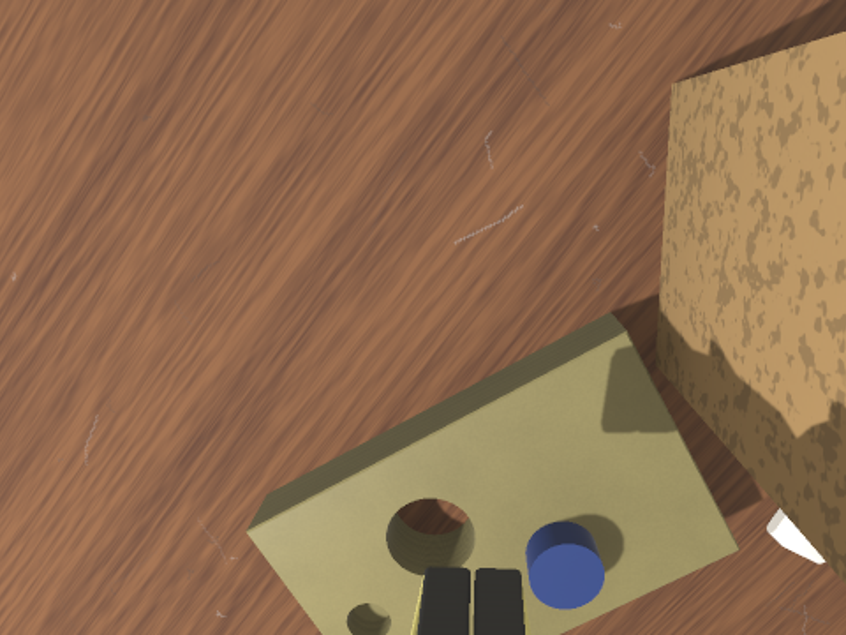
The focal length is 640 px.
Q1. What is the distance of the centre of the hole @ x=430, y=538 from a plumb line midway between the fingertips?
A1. 2.8 cm

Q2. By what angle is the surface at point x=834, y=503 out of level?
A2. 90°

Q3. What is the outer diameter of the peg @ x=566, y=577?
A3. 1.9 cm

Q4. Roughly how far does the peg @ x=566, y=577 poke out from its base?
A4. 1.0 cm

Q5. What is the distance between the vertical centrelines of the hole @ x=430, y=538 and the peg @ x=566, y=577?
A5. 3.5 cm

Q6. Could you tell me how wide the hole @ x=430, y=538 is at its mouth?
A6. 2.4 cm

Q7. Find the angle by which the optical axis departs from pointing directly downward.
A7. 15°

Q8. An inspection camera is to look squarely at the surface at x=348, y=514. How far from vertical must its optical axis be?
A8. 0°

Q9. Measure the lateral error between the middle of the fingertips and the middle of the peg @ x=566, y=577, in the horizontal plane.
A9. 3.9 cm

